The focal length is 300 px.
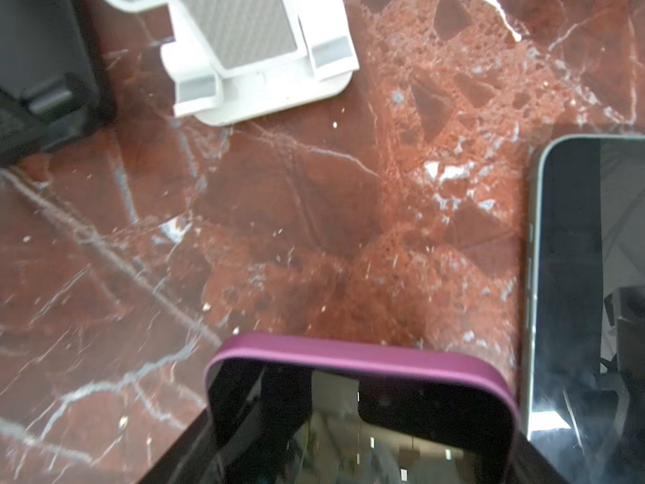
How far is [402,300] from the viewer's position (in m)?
0.118

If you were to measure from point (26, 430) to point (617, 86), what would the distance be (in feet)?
0.909

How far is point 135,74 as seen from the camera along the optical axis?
0.135m

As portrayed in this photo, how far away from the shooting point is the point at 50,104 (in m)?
0.119

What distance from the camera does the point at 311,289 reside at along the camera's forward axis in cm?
12.4

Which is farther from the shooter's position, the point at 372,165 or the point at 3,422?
the point at 3,422

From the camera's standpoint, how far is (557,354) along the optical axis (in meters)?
0.102

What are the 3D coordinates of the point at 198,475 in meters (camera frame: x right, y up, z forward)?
(-0.027, -0.049, 0.072)

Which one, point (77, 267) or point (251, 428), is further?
point (77, 267)

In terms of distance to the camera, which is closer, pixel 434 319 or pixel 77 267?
pixel 434 319

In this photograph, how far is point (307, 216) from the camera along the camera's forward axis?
0.124 m

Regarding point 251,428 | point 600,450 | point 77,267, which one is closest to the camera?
point 251,428

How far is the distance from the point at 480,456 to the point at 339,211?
3.36 inches

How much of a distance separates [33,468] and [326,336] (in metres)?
0.137

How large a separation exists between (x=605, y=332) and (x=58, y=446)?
0.224 metres

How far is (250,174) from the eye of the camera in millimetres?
128

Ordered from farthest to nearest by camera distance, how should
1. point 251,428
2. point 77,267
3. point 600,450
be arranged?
point 77,267 > point 600,450 > point 251,428

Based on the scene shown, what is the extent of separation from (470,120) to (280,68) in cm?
7.5

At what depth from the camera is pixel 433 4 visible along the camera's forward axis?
0.115 m

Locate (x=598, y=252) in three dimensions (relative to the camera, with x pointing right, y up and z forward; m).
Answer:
(0.100, -0.004, 0.098)

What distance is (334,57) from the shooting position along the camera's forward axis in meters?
0.105

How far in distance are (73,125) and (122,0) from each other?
54 mm

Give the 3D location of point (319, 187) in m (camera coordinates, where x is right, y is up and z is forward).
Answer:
(0.000, 0.021, 0.123)
